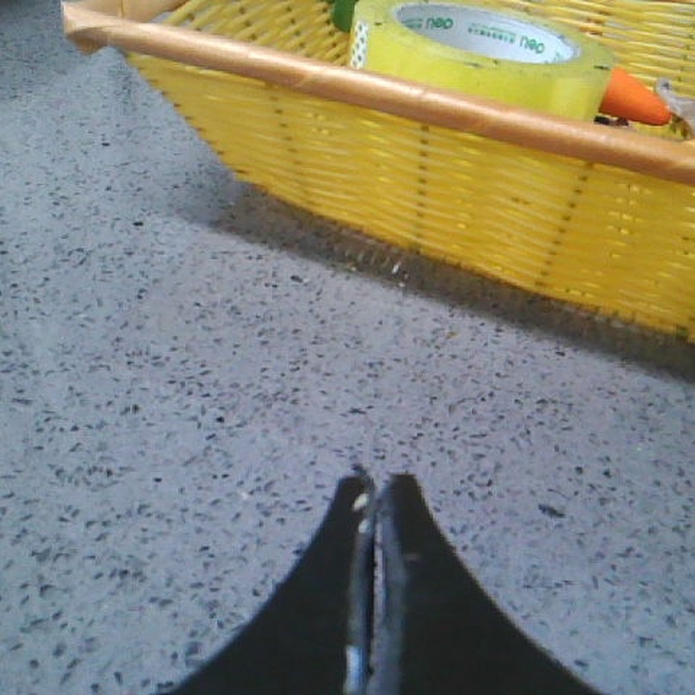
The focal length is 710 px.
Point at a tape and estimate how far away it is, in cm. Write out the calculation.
Location: (407, 35)
Opposite edges: (353, 21), (609, 79)
Apparent span = sqrt((609 - 353)^2 + (79 - 21)^2) = 262 px
Real span: about 10.5 cm
Distance = focal length * real span / apparent span = 710 * 10.5 / 262 = 28.5 cm
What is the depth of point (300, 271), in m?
0.238
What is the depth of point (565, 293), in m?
0.237
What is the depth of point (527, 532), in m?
0.168
